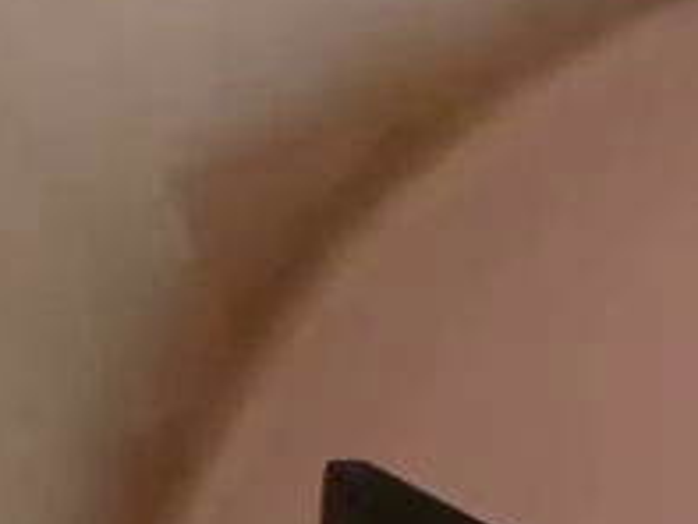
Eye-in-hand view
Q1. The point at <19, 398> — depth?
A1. Somewhere near 13.5 cm.

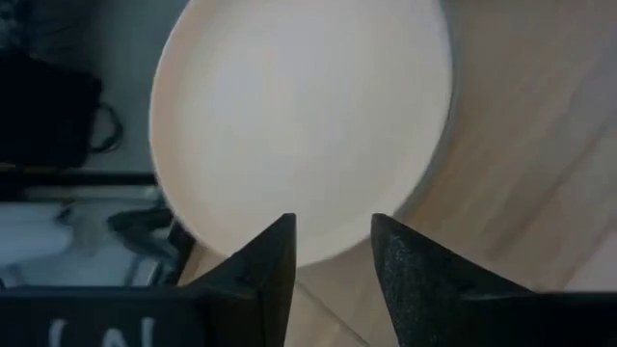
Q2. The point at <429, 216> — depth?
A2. Somewhere near 20.3 cm.

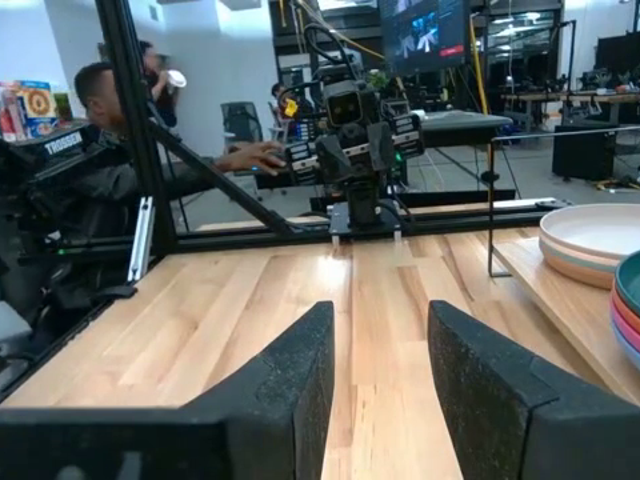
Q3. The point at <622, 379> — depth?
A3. Somewhere near 28.6 cm.

